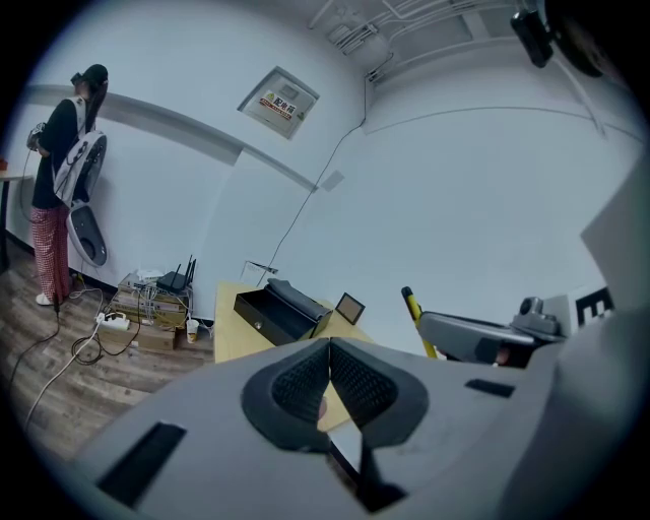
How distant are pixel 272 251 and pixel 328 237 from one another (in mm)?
499

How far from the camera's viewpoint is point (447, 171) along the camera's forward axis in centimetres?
56.6

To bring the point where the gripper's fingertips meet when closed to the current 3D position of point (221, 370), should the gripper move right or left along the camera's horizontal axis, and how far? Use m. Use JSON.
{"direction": "left", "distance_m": 0.062}

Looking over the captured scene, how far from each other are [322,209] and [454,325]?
4.060 feet

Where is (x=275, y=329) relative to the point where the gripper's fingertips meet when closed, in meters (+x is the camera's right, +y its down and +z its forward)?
(-0.140, 0.131, 0.262)

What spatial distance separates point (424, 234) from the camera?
0.604 meters

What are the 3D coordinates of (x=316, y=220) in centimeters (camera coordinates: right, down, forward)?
(-8.1, -32.5, 125.2)

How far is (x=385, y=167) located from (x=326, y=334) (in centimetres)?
101.3

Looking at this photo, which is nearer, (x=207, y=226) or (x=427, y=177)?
(x=427, y=177)

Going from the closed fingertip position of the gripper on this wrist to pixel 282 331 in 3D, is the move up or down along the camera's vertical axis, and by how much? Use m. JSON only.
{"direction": "down", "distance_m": 0.132}

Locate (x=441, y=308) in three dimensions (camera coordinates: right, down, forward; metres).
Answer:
(0.429, 0.181, 0.479)

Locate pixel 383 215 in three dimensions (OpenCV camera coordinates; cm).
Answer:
(31.2, -24.0, 79.1)

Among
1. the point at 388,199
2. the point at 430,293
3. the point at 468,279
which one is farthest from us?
the point at 388,199

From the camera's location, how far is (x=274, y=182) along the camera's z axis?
42.68 inches

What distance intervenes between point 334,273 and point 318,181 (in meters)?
0.804

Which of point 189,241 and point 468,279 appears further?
point 189,241

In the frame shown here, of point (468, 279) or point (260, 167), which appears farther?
point (260, 167)

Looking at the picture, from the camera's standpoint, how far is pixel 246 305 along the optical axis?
1.336ft

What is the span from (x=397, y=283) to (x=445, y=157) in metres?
0.697

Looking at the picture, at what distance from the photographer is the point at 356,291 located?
78.6 cm

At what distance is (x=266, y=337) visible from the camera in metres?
0.385

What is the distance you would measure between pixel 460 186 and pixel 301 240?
1.168 meters

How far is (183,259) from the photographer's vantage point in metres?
0.937

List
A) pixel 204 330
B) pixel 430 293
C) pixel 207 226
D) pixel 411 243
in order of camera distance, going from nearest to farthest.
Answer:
1. pixel 430 293
2. pixel 411 243
3. pixel 207 226
4. pixel 204 330

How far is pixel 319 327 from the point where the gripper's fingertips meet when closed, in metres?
0.433

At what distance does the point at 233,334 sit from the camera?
34.0 cm

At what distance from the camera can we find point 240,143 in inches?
33.54
